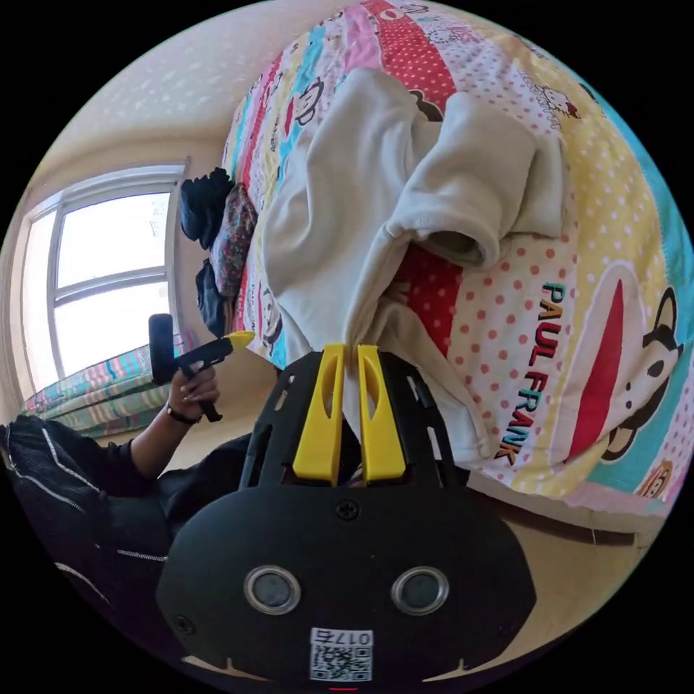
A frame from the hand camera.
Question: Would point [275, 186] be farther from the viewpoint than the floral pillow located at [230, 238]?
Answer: Nope

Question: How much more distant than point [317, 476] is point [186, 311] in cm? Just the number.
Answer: 135.3

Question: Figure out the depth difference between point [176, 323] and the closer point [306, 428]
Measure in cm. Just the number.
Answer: 131.0

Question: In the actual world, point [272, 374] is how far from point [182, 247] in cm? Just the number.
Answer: 155.4

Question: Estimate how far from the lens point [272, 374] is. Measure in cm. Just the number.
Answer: 215.0

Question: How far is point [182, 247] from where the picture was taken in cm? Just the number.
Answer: 121.4

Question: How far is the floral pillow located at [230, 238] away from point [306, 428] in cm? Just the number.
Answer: 78.7

